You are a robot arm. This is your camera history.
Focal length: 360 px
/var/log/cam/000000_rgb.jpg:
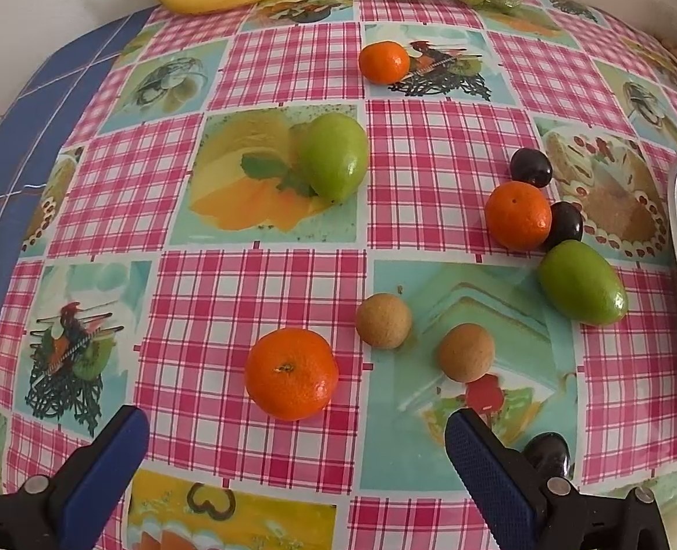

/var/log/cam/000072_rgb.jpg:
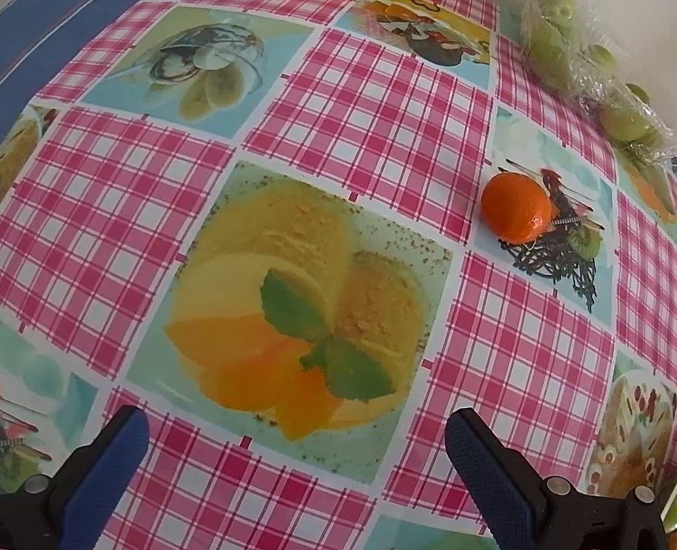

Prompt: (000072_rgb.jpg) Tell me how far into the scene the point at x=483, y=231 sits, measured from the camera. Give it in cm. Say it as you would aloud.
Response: Eighteen centimetres

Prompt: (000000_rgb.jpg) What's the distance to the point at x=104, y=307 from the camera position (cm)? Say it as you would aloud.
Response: Nineteen centimetres

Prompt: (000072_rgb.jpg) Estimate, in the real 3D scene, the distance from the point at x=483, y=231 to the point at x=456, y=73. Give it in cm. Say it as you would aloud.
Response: Twelve centimetres

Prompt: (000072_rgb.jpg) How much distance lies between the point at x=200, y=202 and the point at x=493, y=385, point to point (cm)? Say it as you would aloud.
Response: Sixteen centimetres

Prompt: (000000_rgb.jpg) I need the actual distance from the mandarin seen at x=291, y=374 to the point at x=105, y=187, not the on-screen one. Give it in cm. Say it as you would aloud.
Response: Twenty-two centimetres

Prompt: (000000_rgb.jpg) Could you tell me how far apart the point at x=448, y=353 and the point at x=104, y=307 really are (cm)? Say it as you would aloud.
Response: Twenty centimetres

